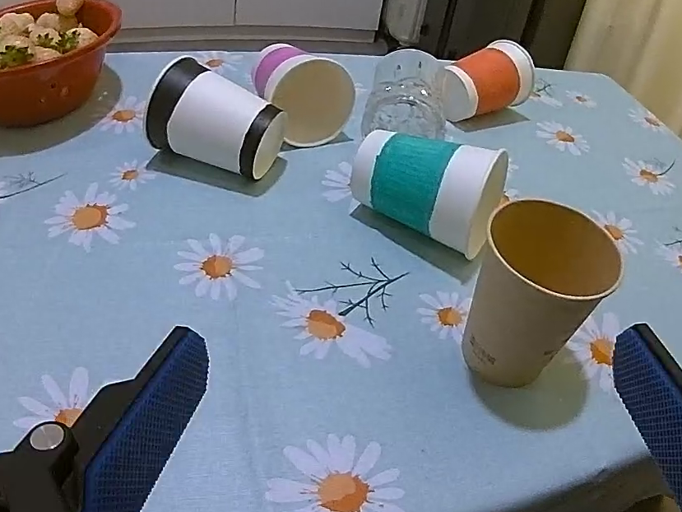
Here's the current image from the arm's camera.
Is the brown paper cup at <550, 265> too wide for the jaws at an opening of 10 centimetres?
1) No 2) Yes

1) No

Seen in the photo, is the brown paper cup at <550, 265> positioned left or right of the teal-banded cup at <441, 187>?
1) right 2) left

1) right

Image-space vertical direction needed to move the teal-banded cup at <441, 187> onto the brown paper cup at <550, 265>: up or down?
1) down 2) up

1) down

